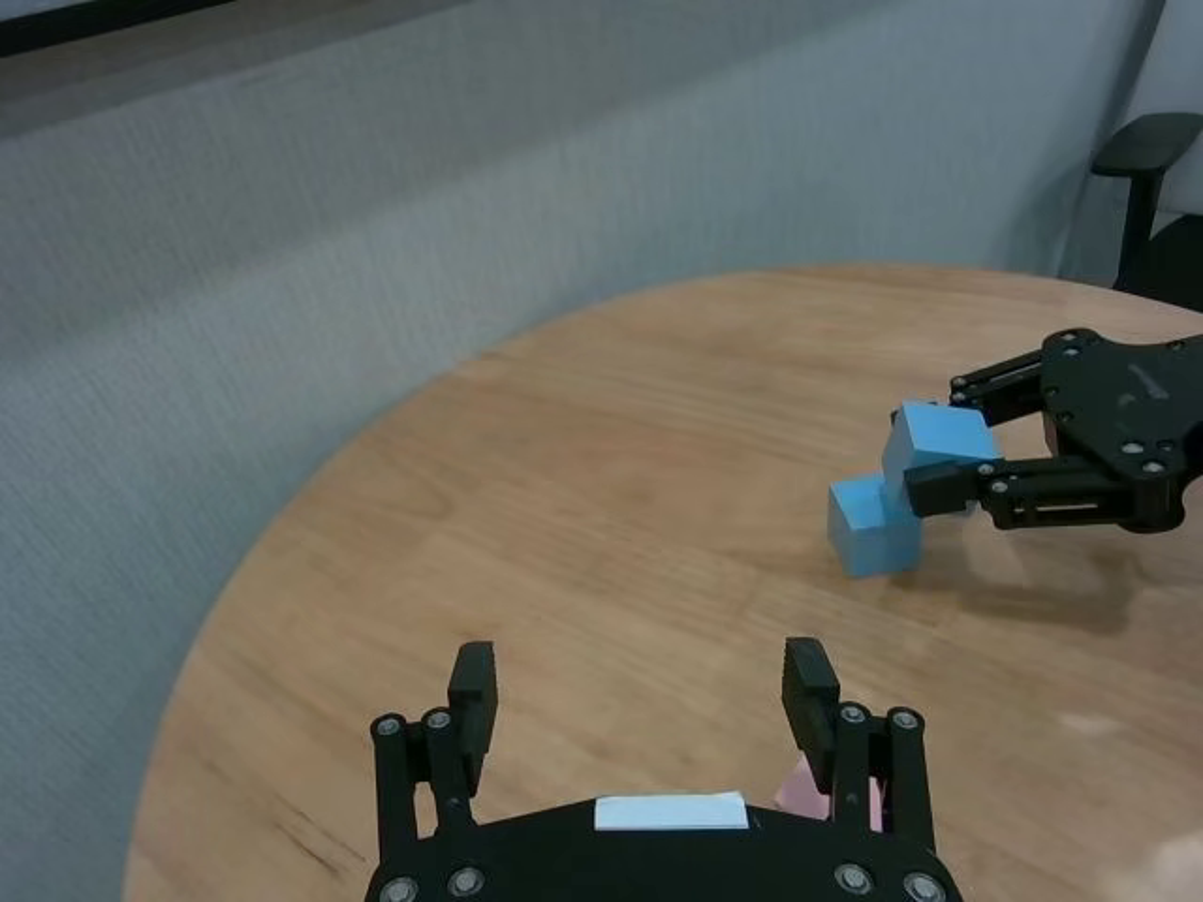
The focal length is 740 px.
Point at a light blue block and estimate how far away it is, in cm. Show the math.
Location: (874, 536)
Opposite edges: (864, 478), (884, 572)
Span in pixels = √((884 - 864)² + (572 - 478)²) = 96 px
Real span ≈ 4.1 cm
Depth = focal length × real span / span in pixels = 740 × 4.1 / 96 = 31.6 cm
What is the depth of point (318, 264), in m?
0.43
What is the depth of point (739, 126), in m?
0.62
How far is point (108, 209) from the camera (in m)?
0.35
